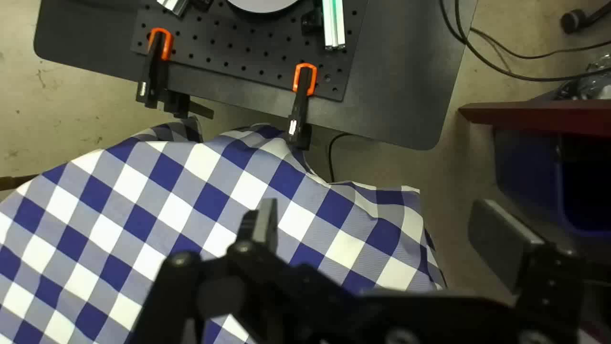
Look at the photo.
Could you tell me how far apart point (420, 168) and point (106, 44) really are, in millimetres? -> 932 mm
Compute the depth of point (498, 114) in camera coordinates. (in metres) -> 0.860 m
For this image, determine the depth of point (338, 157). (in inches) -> 46.0 in
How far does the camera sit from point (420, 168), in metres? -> 1.143 m
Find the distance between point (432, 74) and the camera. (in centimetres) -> 45.7 cm
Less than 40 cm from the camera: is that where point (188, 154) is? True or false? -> False
